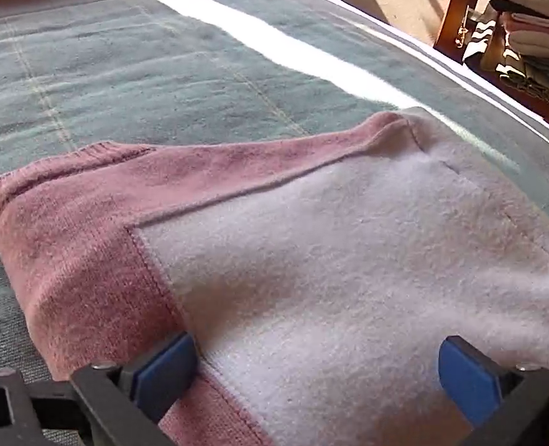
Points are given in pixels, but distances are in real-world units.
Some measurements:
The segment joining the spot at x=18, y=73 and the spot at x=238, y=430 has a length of 14 inches.
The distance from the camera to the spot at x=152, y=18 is 18 inches.
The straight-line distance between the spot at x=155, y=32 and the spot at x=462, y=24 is 31 inches.
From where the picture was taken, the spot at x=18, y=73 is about 13 inches away.
